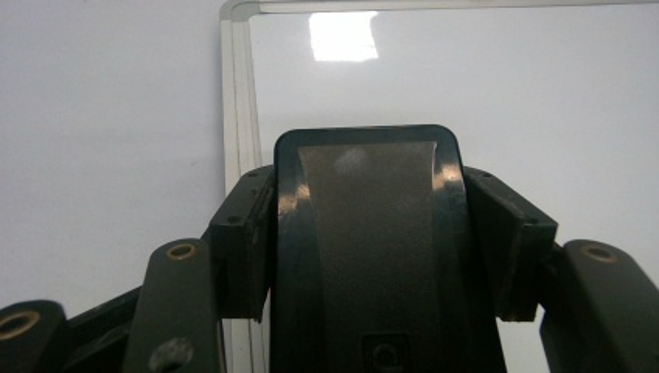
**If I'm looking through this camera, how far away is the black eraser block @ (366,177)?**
Roughly 8.0 cm from the viewpoint.

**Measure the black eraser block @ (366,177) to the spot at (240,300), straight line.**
Approximately 3.9 cm.

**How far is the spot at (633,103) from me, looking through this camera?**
The camera is 22.0 cm from the spot at (633,103).

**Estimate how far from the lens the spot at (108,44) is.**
Its depth is about 20.6 cm.

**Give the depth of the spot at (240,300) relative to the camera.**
7.0 cm or so.

